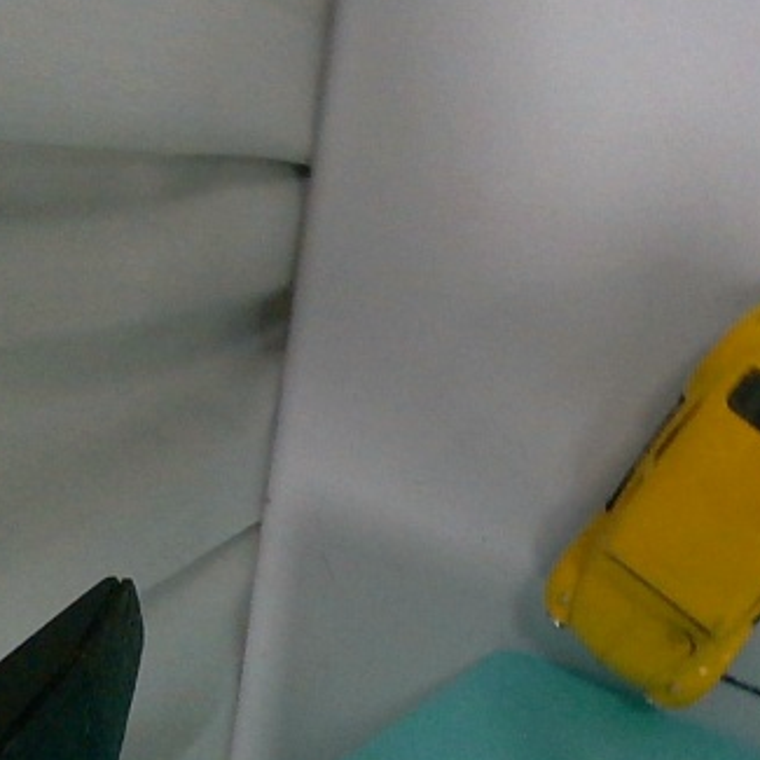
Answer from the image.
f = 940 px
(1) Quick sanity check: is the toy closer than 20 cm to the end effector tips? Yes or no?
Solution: Yes.
